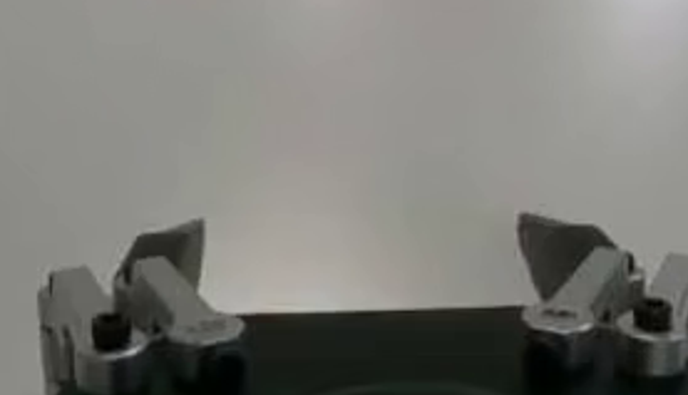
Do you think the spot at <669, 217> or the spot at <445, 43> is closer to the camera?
the spot at <669, 217>
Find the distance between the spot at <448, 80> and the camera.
36.4cm
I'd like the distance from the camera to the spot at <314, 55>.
37.8cm
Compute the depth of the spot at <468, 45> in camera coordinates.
38.8cm
